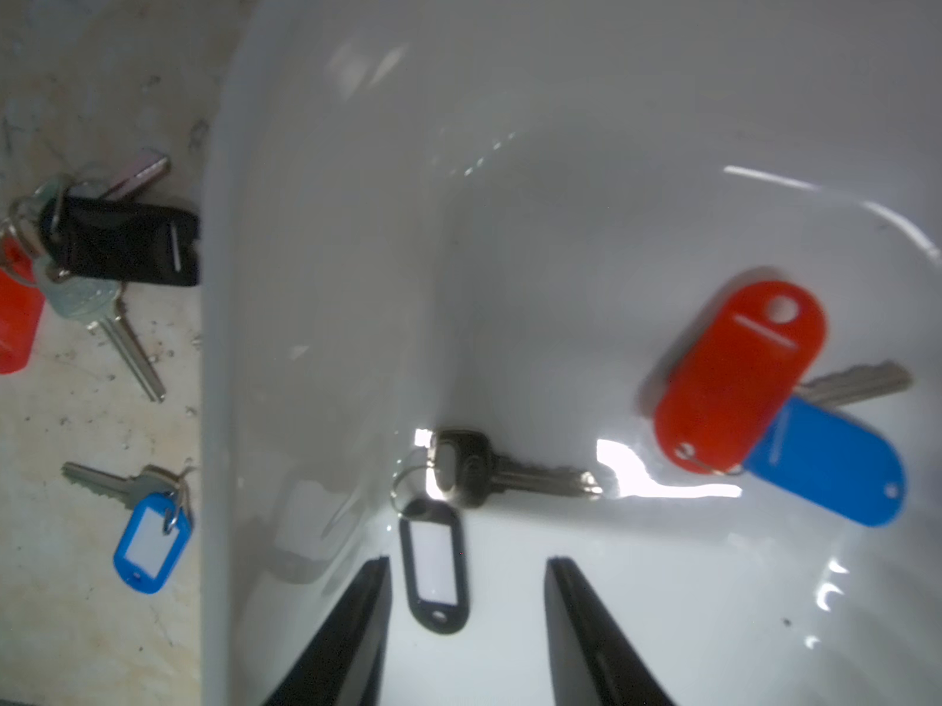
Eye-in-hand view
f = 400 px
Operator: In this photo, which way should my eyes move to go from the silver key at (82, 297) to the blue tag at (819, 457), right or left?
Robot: right
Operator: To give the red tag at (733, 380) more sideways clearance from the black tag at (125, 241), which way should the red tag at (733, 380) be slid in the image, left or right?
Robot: right
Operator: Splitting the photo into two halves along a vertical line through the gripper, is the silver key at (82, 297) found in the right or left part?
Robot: left
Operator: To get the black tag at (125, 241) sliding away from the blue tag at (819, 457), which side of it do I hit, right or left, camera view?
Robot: right
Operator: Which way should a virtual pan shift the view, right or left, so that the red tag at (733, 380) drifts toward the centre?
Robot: right
